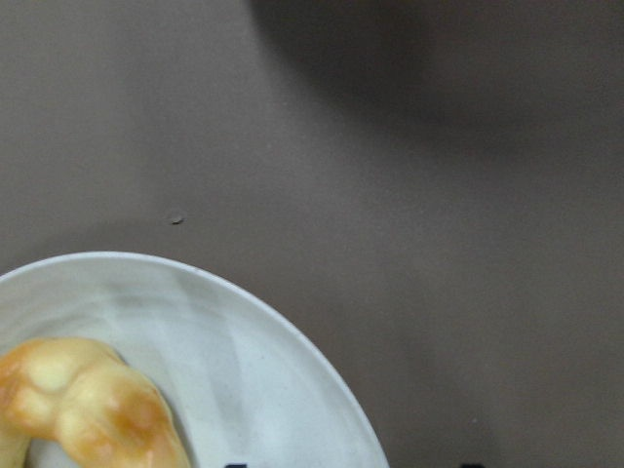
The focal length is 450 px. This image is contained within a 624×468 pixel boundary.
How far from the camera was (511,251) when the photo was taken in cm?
15.9

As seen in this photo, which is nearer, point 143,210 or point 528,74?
point 528,74

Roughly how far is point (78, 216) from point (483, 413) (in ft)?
0.571

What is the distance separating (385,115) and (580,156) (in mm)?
68

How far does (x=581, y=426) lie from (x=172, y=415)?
148mm

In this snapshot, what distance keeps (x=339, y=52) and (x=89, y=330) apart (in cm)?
14.3

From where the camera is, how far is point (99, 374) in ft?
0.534

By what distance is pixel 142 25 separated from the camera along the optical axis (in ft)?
0.590

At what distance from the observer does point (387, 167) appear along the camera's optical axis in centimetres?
16.5

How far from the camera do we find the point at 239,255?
6.85 inches

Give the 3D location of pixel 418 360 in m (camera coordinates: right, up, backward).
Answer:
(0.038, -0.046, -0.164)

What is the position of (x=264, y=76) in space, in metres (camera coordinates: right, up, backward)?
(-0.019, 0.060, -0.172)

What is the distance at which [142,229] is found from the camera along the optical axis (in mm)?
181

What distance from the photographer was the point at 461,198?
0.530ft

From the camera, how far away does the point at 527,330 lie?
0.158 m

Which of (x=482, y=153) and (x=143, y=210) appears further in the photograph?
(x=143, y=210)

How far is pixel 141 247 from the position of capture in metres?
0.181

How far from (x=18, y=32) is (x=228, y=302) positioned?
5.77 inches

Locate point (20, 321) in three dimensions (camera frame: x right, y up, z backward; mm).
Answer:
(-112, -34, -172)

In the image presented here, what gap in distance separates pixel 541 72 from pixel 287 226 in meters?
0.105
